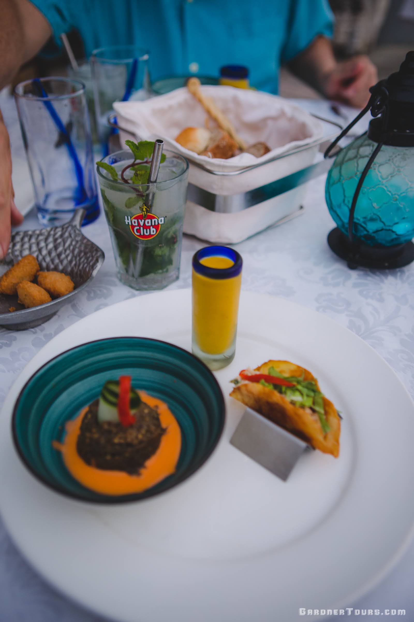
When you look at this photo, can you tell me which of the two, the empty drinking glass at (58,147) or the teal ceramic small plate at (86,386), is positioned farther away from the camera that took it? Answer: the empty drinking glass
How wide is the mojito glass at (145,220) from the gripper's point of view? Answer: 7.0 cm
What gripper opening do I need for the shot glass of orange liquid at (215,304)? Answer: 3.5 cm
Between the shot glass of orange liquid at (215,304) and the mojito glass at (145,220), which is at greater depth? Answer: the mojito glass
